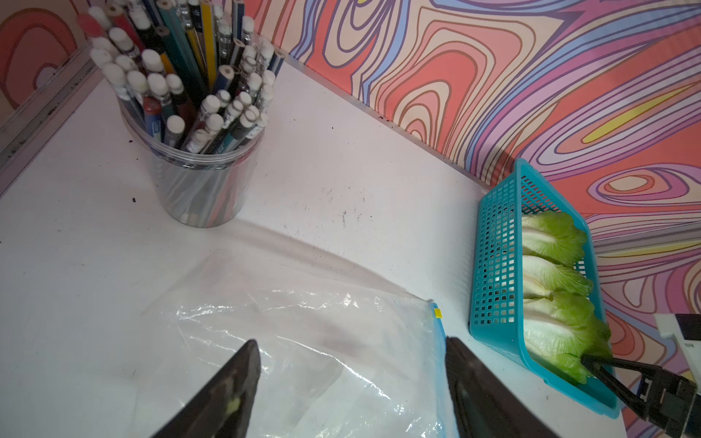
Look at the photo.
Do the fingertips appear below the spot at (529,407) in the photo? no
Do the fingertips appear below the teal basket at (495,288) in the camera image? yes
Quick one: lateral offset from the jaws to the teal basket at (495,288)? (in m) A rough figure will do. 0.23 to the right
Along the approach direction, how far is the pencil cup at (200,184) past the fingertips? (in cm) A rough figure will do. 12
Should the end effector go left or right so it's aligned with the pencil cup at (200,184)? left
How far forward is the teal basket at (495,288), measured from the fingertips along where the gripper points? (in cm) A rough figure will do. 24
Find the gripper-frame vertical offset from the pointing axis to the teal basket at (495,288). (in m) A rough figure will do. 0.19 down
